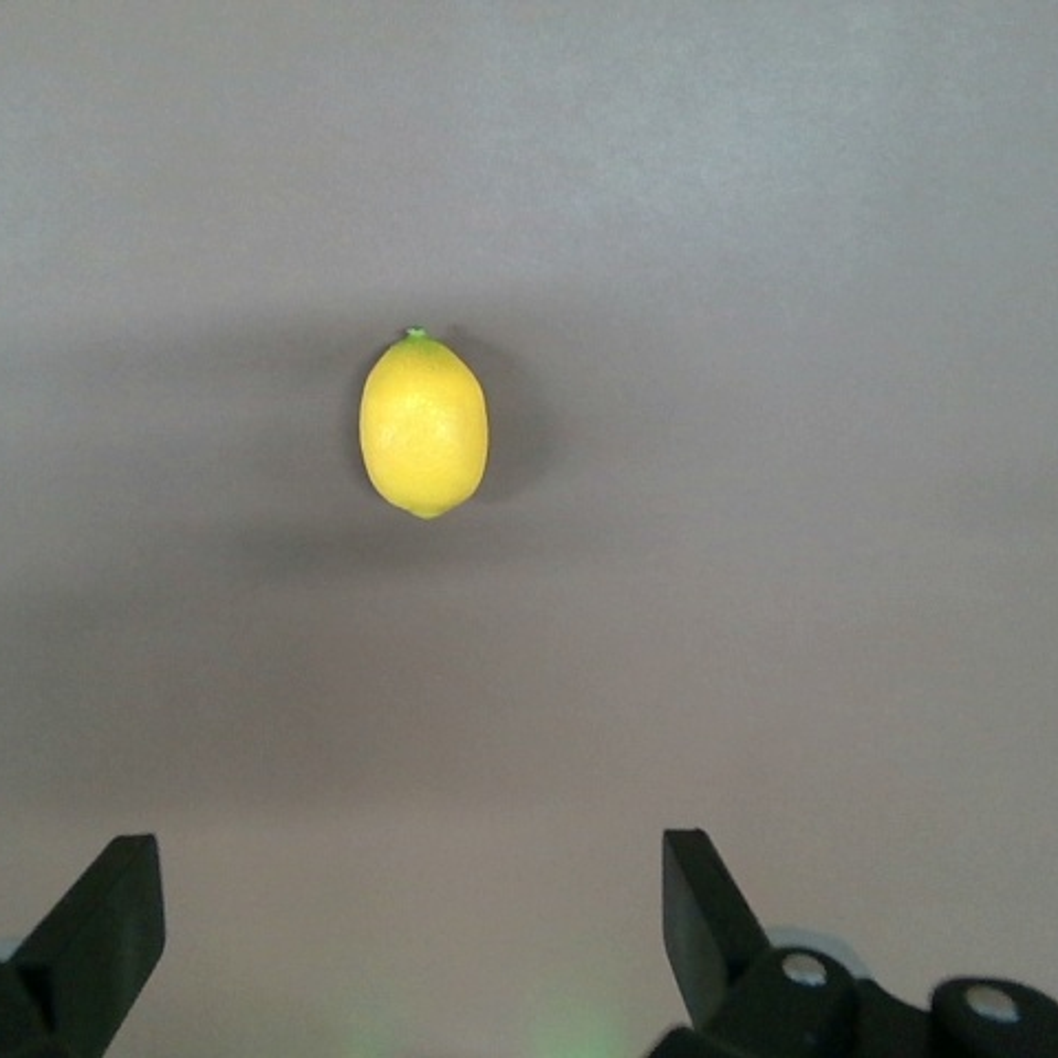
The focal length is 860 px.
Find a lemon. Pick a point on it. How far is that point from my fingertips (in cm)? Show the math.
Where the fingertips would meet: at (414, 843), depth ≈ 16.4 cm
Lemon: at (424, 428), depth ≈ 39.1 cm
Ahead = object depth - fingertip depth = 39.1 - 16.4 = 22.7 cm
Right of the fingertips ≈ -1.0 cm
Down from the fingertips ≈ -10.7 cm
Distance = √(ahead² + right² + down²) = √(22.7² + (-1.0)² + (-10.7)²) = 25.1 cm
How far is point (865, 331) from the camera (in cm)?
41.8
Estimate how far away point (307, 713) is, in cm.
51.0
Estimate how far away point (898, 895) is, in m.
0.525
